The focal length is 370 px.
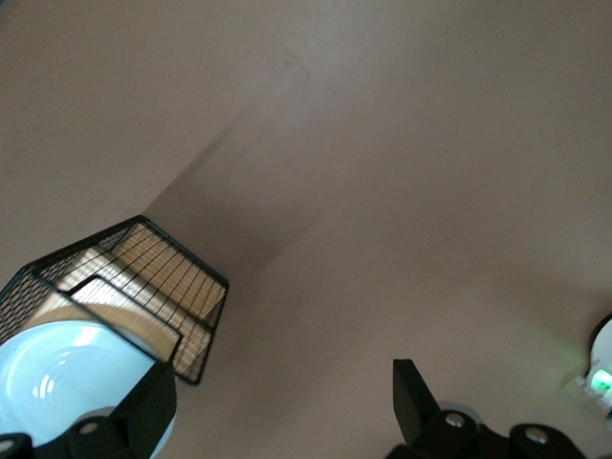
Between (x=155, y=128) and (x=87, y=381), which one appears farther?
(x=155, y=128)

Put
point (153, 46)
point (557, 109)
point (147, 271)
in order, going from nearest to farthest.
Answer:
point (147, 271), point (153, 46), point (557, 109)

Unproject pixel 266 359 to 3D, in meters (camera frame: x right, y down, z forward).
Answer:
(-0.065, 0.198, 0.570)

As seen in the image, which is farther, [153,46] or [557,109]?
[557,109]

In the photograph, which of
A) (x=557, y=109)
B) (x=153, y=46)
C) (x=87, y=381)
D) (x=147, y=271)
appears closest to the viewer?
(x=87, y=381)

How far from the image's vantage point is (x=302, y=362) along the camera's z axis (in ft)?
1.896

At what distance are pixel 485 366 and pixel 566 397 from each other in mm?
172

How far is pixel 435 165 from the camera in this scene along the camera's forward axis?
0.531 metres

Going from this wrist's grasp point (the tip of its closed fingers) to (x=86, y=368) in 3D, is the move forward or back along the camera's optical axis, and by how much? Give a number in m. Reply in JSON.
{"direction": "forward", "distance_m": 0.178}

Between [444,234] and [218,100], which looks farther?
[444,234]

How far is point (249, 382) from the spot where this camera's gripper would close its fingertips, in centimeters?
45.7

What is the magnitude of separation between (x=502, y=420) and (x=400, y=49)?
24.80 inches

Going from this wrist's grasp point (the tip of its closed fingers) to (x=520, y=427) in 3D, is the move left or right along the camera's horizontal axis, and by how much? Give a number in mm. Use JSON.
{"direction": "right", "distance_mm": 68}

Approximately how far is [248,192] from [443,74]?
0.314 m

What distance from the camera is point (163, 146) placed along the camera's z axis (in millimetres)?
488

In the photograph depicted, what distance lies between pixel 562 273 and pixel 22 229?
0.803 metres

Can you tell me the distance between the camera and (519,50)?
1.666 ft

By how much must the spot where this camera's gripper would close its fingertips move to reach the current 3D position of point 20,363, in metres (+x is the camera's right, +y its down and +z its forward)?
(-0.249, 0.060, 0.167)

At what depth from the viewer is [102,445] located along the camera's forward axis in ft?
0.313

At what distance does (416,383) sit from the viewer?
125 mm

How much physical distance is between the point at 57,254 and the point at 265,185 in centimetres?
26.7

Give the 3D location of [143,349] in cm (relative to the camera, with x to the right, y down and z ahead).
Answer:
(-14.8, 10.7, 33.1)

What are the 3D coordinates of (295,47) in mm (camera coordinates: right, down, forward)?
(-16, -239, 478)

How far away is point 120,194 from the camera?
1.624 feet

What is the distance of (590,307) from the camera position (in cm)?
61.0

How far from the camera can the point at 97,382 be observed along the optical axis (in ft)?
1.133

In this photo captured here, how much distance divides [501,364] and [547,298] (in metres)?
0.133
